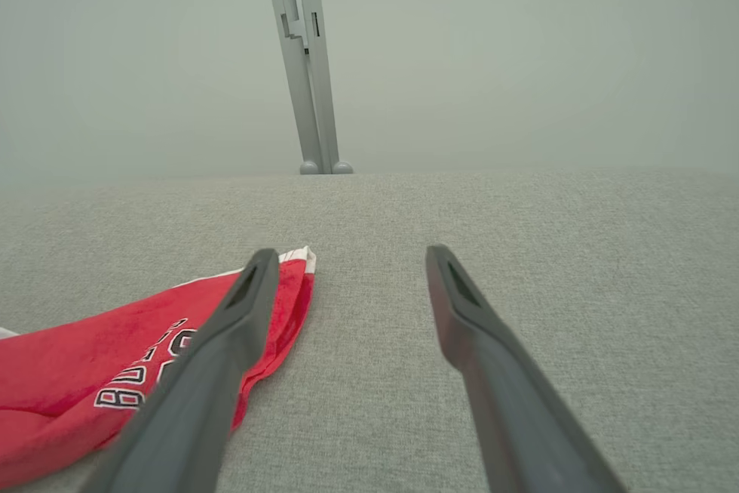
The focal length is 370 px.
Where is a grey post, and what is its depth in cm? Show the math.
Location: (316, 72)
Edges: (284, 70), (329, 62)
Size in the image = sqrt((329 - 284)^2 + (70 - 62)^2) = 46 px
Actual size: about 8.1 cm
Depth = focal length * actual size / size in the image = 370 * 8.1 / 46 = 65.2 cm
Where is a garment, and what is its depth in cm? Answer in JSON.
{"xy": [44, 381], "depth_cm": 20.0}
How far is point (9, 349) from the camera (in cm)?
21.0
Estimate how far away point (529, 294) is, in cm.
25.1
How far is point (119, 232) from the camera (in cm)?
36.5
